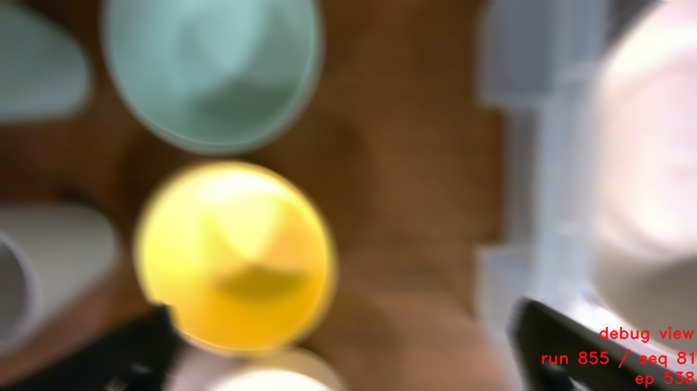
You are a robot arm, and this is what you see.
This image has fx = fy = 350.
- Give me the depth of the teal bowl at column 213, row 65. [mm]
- About 238 mm.
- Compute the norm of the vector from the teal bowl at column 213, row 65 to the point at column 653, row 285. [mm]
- About 315 mm.
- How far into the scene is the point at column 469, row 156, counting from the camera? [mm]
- About 247 mm.
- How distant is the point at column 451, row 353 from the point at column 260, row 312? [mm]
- About 148 mm.
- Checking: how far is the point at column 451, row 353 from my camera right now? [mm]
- About 271 mm.
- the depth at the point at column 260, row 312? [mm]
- About 252 mm.
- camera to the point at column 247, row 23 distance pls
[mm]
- About 232 mm.
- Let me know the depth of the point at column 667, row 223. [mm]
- About 223 mm.
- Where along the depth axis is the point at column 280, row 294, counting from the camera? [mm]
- About 258 mm.
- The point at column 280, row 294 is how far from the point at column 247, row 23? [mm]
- About 189 mm.
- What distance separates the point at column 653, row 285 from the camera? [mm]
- About 214 mm.
